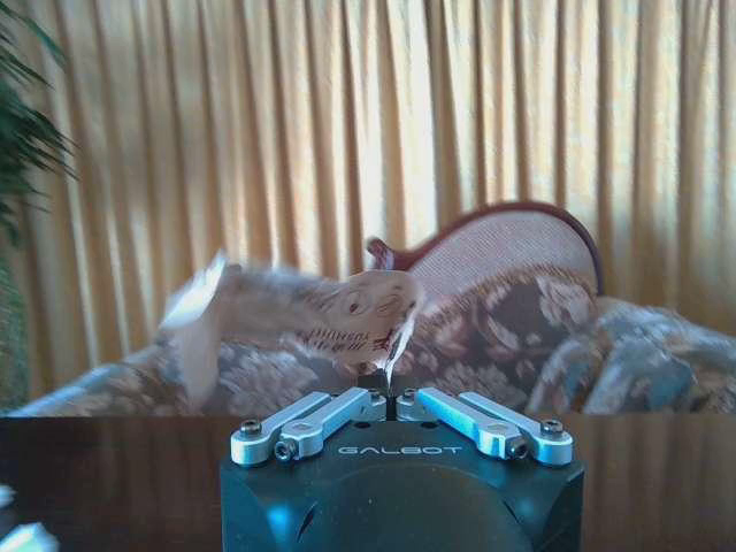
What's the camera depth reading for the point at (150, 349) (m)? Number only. 1.7
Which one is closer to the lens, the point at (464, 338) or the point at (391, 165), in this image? point at (464, 338)
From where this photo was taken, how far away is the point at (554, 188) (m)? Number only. 2.1
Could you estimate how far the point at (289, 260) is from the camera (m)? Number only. 2.3
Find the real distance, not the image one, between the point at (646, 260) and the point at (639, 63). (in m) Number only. 0.9
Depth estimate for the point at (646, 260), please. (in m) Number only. 2.1
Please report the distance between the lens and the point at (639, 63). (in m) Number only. 2.0
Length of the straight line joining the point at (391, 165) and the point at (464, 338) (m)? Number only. 1.1
